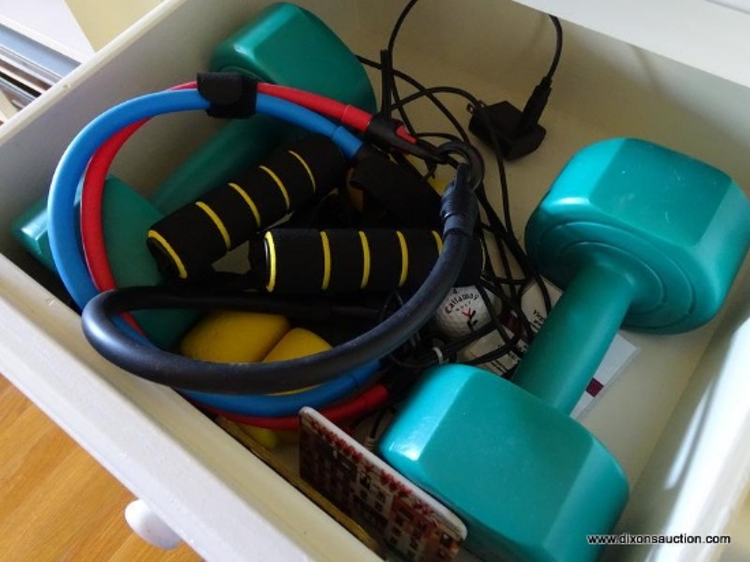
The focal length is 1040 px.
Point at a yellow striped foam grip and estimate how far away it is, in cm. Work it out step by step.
Location: (351, 258)
Endpoints: (250, 258), (482, 258)
Size in pixels = 482 - 250 = 232 px
Actual size: about 13.9 cm
Depth = focal length * actual size / size in pixels = 1040 * 13.9 / 232 = 62.3 cm
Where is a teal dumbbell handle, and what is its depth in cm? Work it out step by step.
Location: (576, 336)
Endpoints: (539, 397), (615, 268)
Size in pixels = sqrt((615 - 539)^2 + (397 - 268)^2) = 150 px
Actual size: about 9.3 cm
Depth = focal length * actual size / size in pixels = 1040 * 9.3 / 150 = 64.5 cm
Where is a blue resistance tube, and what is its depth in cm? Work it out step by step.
Location: (78, 262)
Endpoints: (94, 120), (323, 404)
Size in pixels = sqrt((323 - 94)^2 + (404 - 120)^2) = 365 px
Actual size: about 21.5 cm
Depth = focal length * actual size / size in pixels = 1040 * 21.5 / 365 = 61.3 cm
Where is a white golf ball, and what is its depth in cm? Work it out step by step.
Location: (462, 311)
Endpoints: (438, 328), (491, 293)
Size in pixels = sqrt((491 - 438)^2 + (328 - 293)^2) = 64 px
Actual size: about 4.1 cm
Depth = focal length * actual size / size in pixels = 1040 * 4.1 / 64 = 66.6 cm
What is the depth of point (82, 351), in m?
0.541
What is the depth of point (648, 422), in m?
0.674
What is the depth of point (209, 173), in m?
0.690
